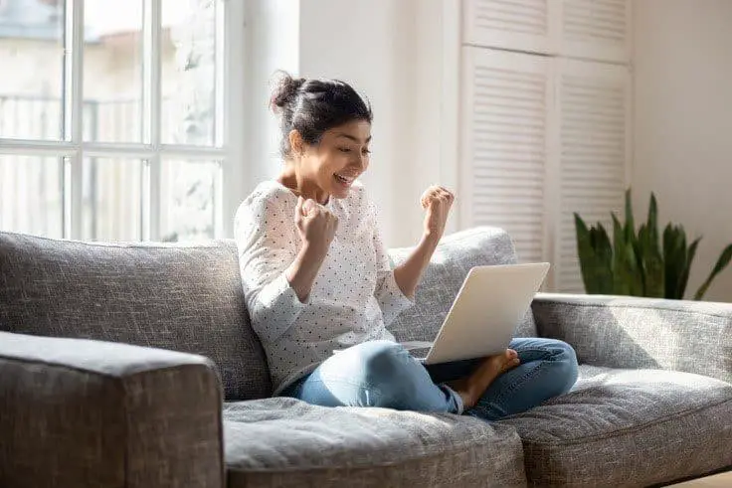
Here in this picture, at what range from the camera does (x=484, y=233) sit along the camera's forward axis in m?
3.46

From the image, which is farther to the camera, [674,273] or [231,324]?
[674,273]

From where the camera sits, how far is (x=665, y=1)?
4.79m

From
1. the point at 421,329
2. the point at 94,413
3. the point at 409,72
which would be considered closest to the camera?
the point at 94,413

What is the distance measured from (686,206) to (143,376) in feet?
11.1

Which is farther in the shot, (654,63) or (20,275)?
(654,63)

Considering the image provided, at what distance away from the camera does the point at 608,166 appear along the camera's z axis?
188 inches

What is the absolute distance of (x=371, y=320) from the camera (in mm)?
2816

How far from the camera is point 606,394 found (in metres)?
2.69

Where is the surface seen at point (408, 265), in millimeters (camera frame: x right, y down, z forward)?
(106, 55, 2980)

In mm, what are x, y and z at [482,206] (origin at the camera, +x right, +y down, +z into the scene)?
(417, -135, 4258)

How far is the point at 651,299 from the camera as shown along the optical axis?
3189mm

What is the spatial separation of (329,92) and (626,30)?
2.37m

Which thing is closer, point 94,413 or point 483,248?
point 94,413

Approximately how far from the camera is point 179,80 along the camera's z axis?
366 centimetres

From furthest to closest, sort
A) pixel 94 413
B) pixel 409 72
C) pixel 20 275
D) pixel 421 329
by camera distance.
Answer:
pixel 409 72 → pixel 421 329 → pixel 20 275 → pixel 94 413

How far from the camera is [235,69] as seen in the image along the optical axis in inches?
149

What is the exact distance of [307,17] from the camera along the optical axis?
371cm

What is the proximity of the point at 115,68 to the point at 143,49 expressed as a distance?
0.13 metres

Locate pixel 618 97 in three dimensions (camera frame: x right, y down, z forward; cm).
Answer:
(101, -59, 479)

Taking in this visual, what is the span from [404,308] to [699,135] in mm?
2167

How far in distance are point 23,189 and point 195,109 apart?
64cm

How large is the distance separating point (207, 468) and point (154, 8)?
2069 mm
